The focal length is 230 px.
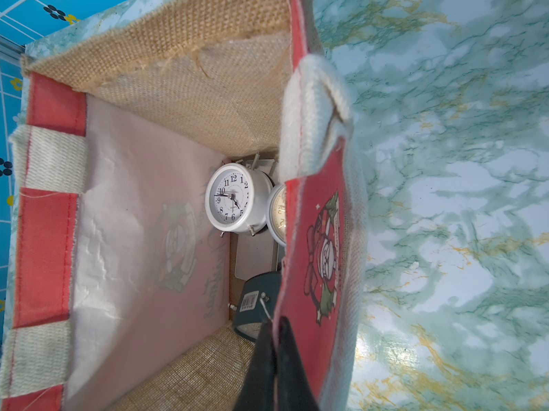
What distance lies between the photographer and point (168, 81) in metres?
0.15

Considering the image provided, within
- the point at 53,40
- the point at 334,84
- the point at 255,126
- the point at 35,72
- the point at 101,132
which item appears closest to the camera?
the point at 334,84

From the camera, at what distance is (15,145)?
14.0 centimetres

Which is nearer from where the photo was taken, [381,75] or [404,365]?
[404,365]

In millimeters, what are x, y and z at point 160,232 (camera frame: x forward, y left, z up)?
(237, 120, -27)

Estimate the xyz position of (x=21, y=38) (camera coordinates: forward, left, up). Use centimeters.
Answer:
(57.6, 67.6, 41.4)

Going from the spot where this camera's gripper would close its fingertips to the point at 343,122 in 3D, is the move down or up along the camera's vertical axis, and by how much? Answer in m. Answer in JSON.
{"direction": "up", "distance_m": 0.081}

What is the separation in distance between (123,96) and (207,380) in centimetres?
27.3

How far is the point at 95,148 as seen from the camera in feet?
0.56

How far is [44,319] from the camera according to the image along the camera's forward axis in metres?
0.16

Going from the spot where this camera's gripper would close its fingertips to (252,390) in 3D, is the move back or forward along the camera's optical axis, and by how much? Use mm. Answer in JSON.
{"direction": "back", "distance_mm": 35}

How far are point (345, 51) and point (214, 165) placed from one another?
23.2 centimetres

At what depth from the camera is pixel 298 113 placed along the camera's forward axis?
8.2cm

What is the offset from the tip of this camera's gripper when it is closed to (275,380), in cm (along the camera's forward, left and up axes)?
(-2.3, -0.4, -0.2)

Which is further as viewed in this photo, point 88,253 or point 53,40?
point 53,40

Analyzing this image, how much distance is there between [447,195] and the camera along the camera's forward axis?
277 mm

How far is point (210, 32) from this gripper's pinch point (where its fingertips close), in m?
0.14

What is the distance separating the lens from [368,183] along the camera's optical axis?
303 mm

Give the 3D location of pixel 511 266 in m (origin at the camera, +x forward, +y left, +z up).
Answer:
(0.257, -0.252, -0.061)

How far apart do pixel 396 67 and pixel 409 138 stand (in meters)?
0.09

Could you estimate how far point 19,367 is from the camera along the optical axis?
5.83 inches

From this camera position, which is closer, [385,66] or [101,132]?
[101,132]

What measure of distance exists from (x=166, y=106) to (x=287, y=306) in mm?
179

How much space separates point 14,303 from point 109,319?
0.201 ft

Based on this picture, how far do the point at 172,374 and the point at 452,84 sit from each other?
446 millimetres

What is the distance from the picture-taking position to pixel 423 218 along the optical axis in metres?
0.28

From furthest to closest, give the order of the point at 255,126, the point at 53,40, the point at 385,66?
the point at 53,40 > the point at 385,66 > the point at 255,126
